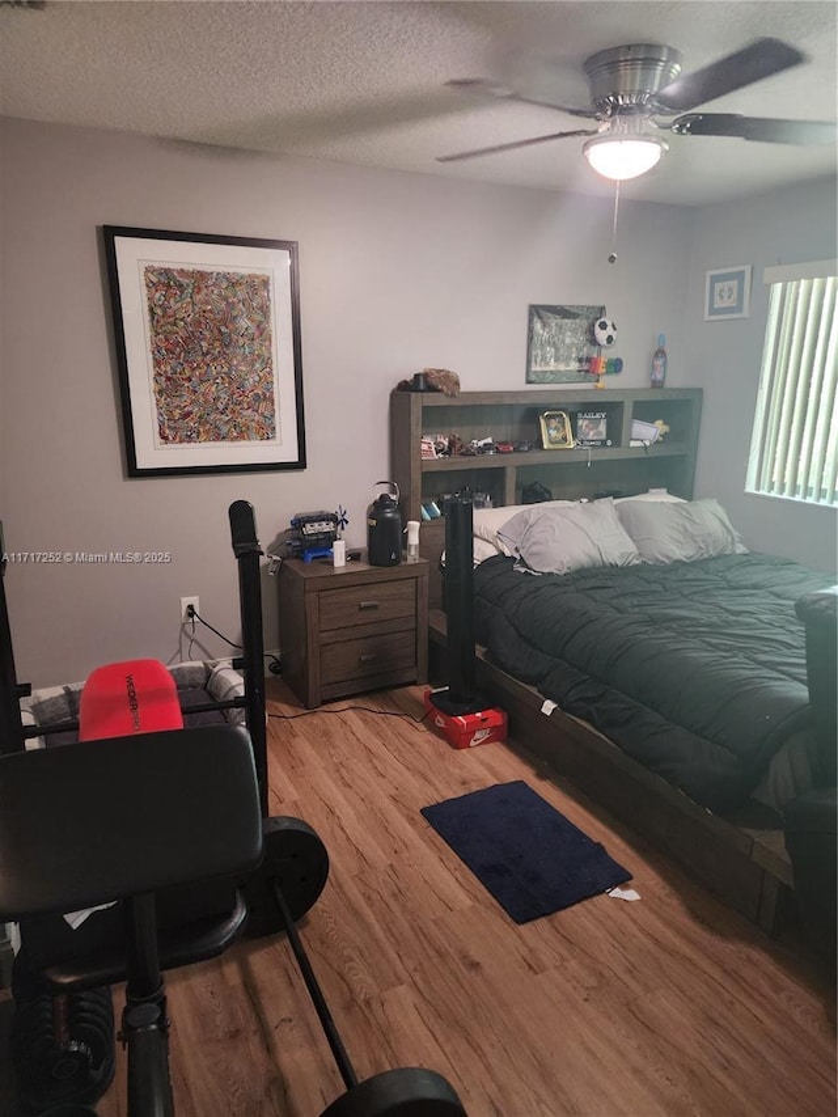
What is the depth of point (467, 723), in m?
2.984
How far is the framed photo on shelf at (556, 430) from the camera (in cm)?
389.8
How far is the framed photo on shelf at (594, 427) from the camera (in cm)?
403.1
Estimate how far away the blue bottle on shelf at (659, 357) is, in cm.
425.8
